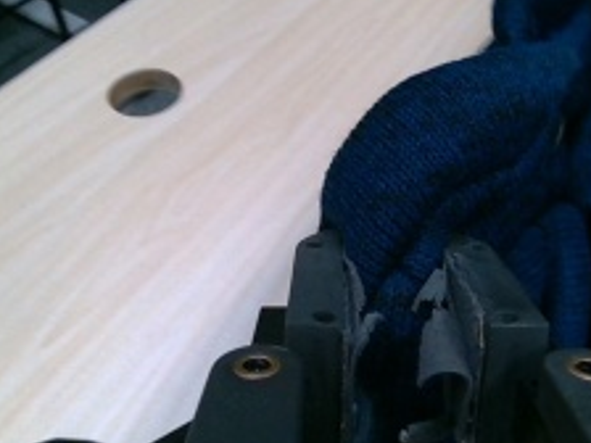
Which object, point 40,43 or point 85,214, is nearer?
point 85,214

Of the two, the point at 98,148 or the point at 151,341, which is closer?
the point at 151,341

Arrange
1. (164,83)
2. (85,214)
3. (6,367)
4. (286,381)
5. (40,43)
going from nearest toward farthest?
(286,381)
(6,367)
(85,214)
(164,83)
(40,43)

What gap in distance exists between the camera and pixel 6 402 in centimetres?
27.2

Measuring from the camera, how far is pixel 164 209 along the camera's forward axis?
0.34 metres

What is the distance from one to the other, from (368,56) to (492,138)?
14.12 inches

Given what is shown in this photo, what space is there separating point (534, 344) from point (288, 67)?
0.38 metres

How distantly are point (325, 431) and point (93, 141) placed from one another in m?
0.34

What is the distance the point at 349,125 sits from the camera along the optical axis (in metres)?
0.38

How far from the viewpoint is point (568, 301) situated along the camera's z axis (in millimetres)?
98

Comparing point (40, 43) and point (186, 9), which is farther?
point (40, 43)

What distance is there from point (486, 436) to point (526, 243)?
0.135 feet

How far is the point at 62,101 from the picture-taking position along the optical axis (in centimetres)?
40.1

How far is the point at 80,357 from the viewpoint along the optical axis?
0.932 feet

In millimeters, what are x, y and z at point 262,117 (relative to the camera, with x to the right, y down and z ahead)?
(-21, -69, 387)

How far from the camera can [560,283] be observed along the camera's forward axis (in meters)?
0.10

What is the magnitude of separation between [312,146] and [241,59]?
102 mm

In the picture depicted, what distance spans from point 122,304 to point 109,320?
0.034ft

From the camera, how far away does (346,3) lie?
469 mm

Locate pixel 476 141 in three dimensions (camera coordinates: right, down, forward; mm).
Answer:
(27, -12, 83)

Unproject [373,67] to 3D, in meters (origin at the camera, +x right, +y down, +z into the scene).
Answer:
(0.057, -0.112, 0.418)

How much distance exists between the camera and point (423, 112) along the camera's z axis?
0.08m

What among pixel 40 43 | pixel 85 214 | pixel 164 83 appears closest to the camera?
pixel 85 214
